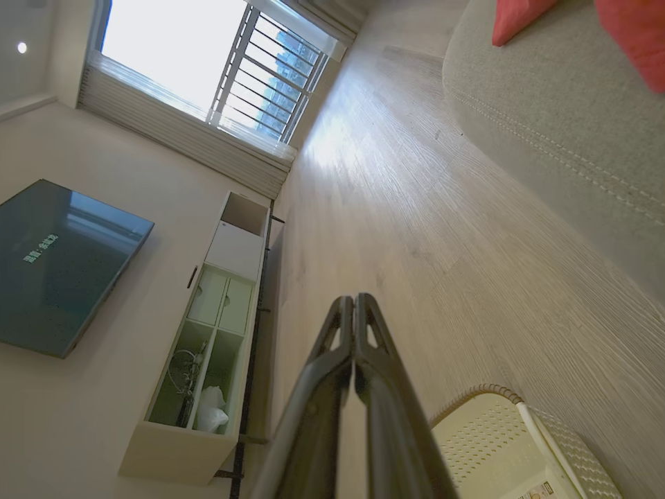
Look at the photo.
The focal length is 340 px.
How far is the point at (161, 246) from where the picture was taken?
8.0 feet

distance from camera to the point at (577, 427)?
1.4 feet

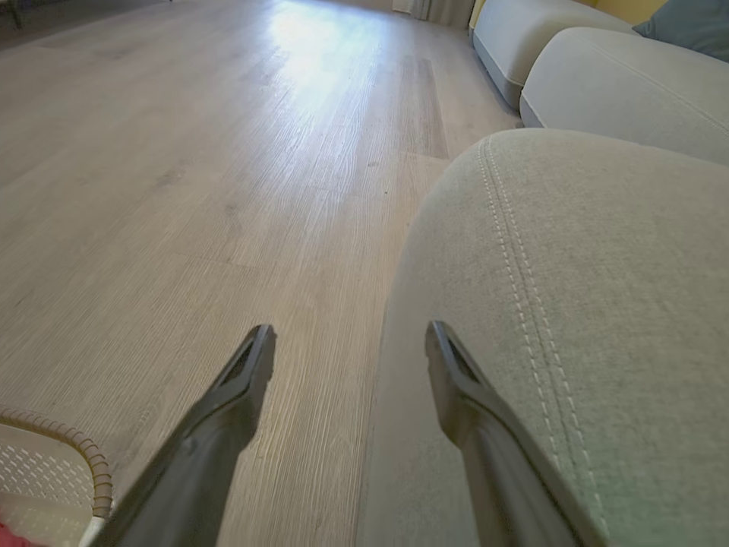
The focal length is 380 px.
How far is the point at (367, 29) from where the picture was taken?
7.6 feet

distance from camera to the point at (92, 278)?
1.8 feet

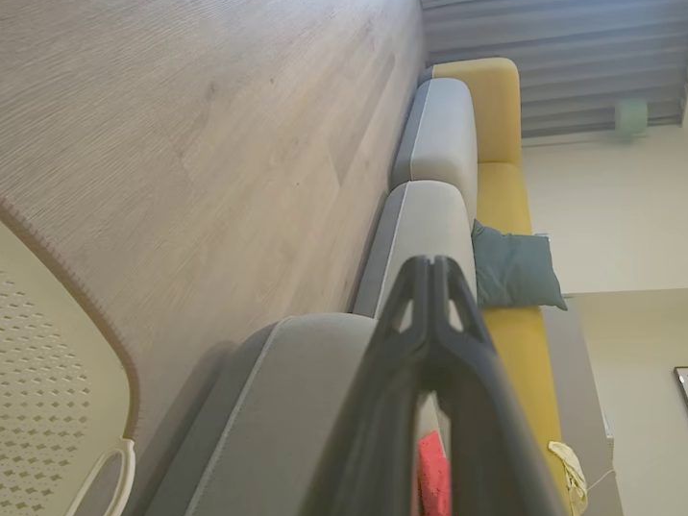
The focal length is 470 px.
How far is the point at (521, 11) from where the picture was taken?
10.6 feet

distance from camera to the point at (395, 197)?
6.2 feet

